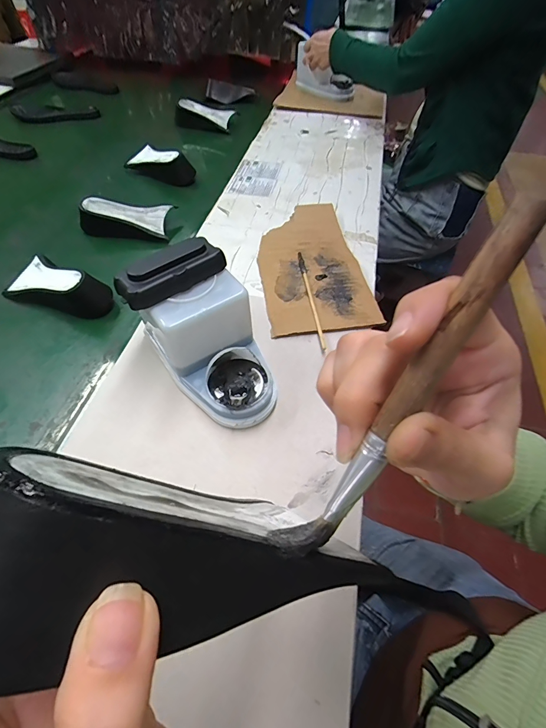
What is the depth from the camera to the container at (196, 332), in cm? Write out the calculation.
Edges: (156, 251), (264, 420)
Actual span across the line of sight ~ 20.9 cm
Span in the image = sqrt((264 - 156)**2 + (420 - 251)**2) = 201 px
Focal length ~ 350 px
Depth = focal length * actual span / span in the image = 350 * 20.9 / 201 = 36.4 cm
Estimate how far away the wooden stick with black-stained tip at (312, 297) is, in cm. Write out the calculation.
Edges: (298, 252), (326, 354)
Actual span across the line of sight ~ 14.4 cm
Span in the image = sqrt((326 - 298)**2 + (354 - 252)**2) = 106 px
Depth = focal length * actual span / span in the image = 350 * 14.4 / 106 = 47.5 cm
